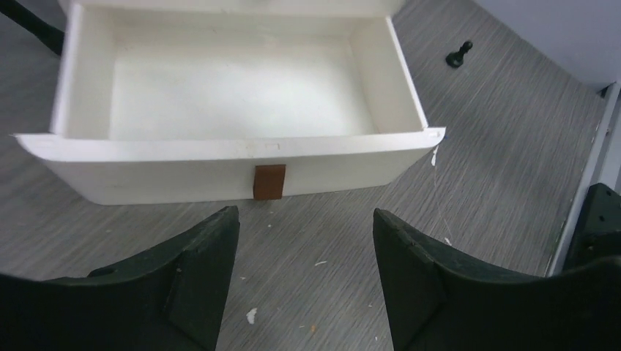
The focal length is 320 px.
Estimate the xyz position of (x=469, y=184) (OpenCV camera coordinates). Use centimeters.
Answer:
(16.1, 0.7, 31.9)

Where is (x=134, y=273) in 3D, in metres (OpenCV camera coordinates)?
(-0.039, 0.022, 0.070)

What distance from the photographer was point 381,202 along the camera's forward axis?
0.940ft

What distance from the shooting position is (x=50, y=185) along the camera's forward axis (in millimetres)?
225

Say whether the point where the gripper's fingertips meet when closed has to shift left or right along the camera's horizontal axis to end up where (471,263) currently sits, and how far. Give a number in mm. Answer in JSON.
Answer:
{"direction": "right", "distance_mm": 44}

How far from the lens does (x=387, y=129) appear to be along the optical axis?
0.292m

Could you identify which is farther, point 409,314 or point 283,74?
point 283,74

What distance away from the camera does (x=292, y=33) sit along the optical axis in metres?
0.315

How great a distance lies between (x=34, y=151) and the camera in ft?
0.529

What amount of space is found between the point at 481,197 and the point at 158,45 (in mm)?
342

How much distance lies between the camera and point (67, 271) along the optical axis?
8.12 inches

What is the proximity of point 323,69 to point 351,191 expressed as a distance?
0.133 m

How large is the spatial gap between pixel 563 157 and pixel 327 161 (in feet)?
1.081

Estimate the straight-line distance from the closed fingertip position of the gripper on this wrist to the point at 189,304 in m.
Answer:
0.071

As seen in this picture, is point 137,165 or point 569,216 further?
point 569,216

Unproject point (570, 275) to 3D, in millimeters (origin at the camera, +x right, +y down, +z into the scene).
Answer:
(34, 13, 41)

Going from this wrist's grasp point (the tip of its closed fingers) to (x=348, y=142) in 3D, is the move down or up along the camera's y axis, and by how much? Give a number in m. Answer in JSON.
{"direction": "up", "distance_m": 0.041}

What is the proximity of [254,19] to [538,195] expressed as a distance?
338mm

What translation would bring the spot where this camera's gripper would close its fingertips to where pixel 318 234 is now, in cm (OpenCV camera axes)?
(0.9, 2.9, 11.0)

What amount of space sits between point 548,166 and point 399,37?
229mm

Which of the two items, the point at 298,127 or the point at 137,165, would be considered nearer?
the point at 137,165

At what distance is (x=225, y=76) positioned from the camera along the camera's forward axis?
294 mm

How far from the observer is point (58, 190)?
0.224 metres

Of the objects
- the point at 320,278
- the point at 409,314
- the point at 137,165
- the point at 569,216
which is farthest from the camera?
the point at 569,216

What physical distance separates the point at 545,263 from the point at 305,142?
27.5 cm

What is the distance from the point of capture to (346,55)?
1.120 feet

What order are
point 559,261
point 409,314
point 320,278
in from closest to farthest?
1. point 409,314
2. point 320,278
3. point 559,261
